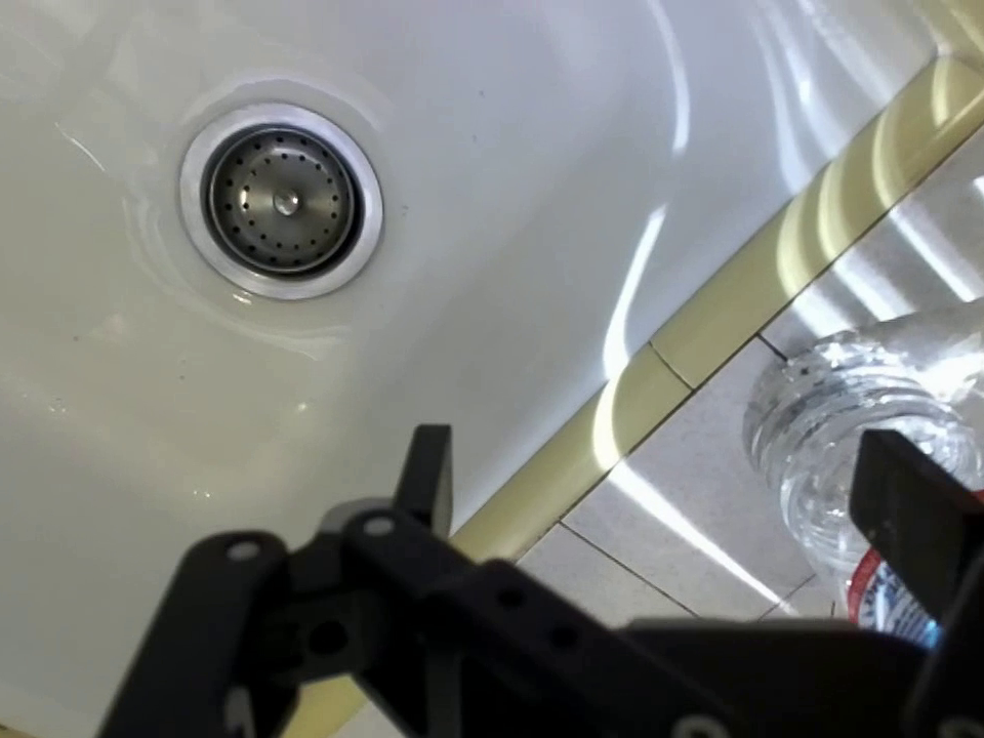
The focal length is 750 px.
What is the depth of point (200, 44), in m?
0.384
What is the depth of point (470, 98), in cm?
39.8
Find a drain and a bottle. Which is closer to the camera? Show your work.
Drain: pixel (282, 208), depth ≈ 43.5 cm
Bottle: pixel (843, 391), depth ≈ 25.2 cm
Compare the depths: 25.2 < 43.5
Answer: bottle
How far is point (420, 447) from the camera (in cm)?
14.5
